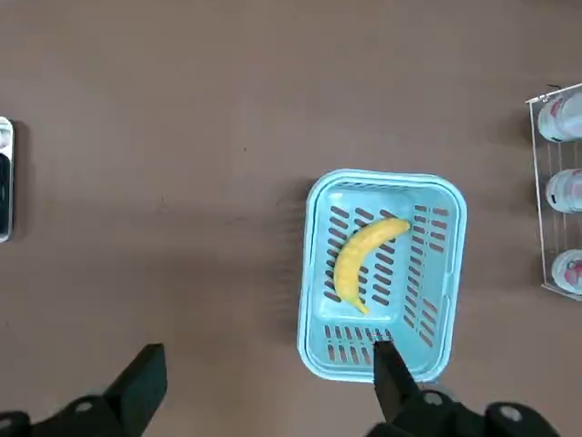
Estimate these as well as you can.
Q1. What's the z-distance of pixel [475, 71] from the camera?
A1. 573 mm

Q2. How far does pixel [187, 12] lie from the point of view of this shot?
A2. 570 mm

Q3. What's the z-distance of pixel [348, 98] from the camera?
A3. 579 mm

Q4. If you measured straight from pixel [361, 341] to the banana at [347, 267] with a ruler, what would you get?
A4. 116 mm

